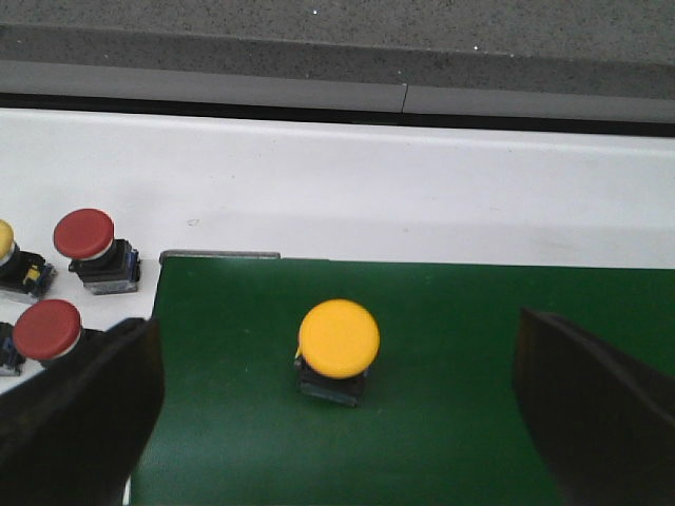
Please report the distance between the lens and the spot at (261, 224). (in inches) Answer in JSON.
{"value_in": 17.1}

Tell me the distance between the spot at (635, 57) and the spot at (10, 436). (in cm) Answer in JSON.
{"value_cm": 48.0}

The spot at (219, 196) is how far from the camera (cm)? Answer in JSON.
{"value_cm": 44.5}

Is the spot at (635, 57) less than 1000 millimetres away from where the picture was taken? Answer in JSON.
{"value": true}

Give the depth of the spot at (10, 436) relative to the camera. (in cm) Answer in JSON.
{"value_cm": 6.0}

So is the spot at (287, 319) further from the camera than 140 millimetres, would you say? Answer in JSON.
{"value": true}

